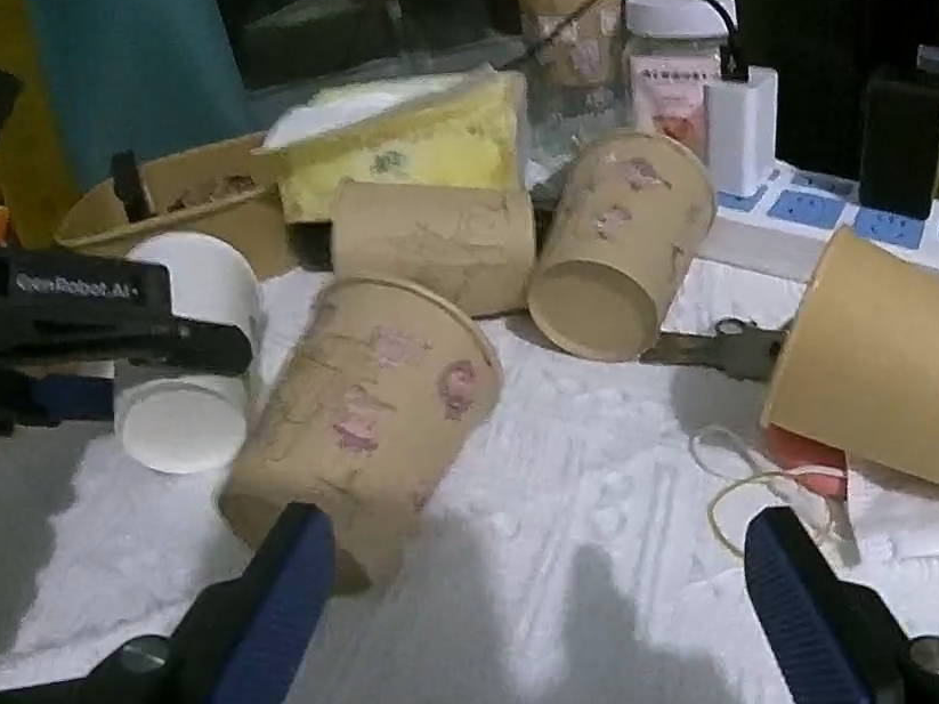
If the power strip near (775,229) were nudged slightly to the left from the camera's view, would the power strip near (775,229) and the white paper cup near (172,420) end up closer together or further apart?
closer together
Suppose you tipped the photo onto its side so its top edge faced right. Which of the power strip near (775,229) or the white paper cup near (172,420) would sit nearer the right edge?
the power strip
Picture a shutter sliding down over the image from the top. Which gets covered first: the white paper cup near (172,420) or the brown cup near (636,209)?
the brown cup
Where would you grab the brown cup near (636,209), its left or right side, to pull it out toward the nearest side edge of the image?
right
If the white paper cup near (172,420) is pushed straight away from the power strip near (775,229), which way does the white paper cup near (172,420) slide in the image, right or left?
left
